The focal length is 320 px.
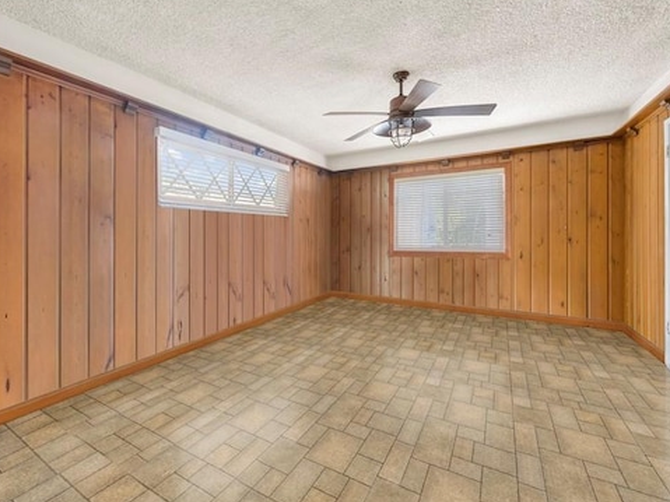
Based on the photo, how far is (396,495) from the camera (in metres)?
1.52

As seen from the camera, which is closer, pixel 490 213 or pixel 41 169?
pixel 41 169

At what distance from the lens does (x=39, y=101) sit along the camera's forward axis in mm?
1897

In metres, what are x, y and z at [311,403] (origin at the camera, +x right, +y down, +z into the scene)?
(-0.19, 1.05, 2.26)

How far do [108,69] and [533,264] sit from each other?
16.9 feet

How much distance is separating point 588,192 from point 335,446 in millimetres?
4308

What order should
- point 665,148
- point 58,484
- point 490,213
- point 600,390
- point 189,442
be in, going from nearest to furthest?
point 58,484 < point 189,442 < point 600,390 < point 665,148 < point 490,213

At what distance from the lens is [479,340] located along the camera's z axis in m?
3.73

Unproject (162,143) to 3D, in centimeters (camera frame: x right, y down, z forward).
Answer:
(-162, -101, 274)

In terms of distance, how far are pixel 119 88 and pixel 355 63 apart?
1.86 m

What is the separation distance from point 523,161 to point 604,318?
2.12m

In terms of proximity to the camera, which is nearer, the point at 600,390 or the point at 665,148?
the point at 600,390

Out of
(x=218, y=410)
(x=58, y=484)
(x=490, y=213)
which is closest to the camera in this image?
(x=58, y=484)

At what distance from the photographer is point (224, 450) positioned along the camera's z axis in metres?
1.73

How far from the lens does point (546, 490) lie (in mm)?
1638

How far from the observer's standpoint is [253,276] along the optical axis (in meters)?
3.96

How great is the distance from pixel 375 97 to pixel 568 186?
290 cm

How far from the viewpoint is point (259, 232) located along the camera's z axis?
402cm

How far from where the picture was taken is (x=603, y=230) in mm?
4244

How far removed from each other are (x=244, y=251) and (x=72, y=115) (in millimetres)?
2133

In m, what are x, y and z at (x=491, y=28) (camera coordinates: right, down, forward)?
(0.97, -1.42, 2.09)

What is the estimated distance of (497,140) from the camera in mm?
4421
